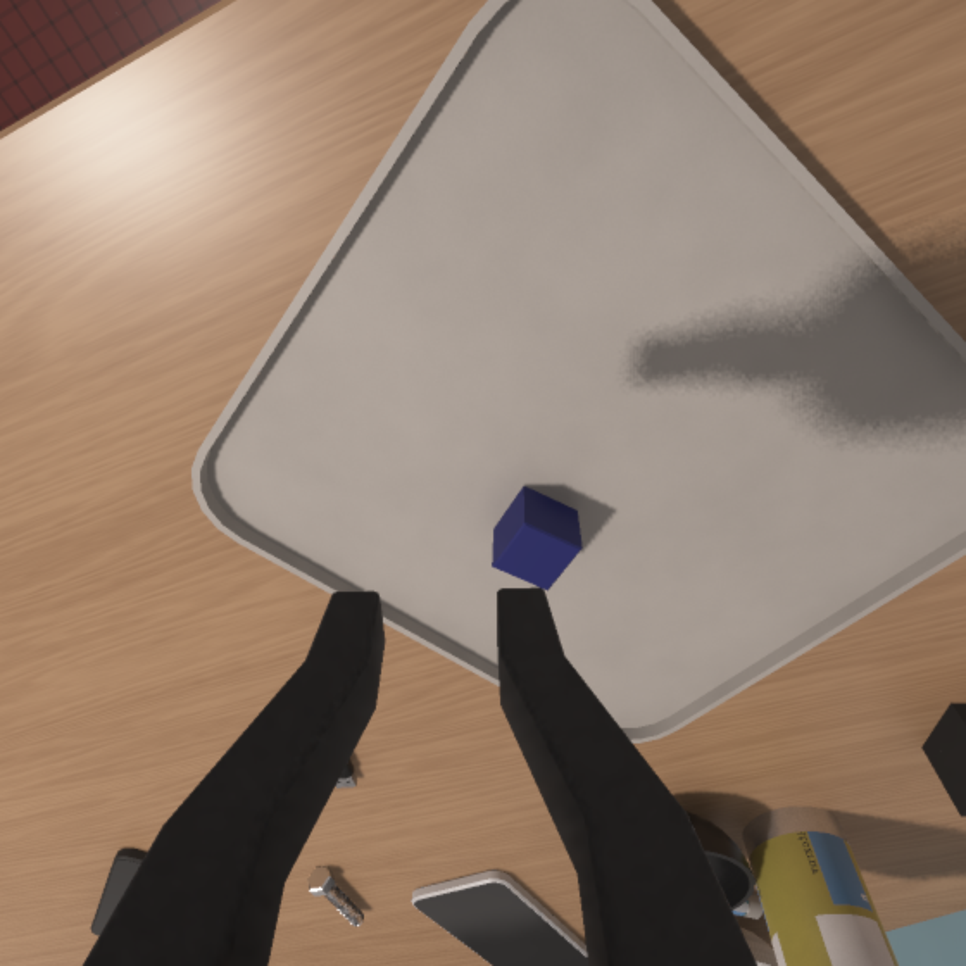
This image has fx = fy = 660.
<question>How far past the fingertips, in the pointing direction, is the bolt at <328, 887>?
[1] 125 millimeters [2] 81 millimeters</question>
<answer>1</answer>
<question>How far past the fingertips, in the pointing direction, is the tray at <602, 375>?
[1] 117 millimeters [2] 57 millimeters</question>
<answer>1</answer>
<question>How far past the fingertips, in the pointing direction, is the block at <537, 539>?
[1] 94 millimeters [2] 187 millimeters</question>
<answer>1</answer>
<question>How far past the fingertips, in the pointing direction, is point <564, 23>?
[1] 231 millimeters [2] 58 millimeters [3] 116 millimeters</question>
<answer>3</answer>
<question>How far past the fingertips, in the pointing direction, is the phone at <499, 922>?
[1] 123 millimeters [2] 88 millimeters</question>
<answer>1</answer>
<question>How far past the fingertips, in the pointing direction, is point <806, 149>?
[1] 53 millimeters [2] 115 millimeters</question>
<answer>2</answer>
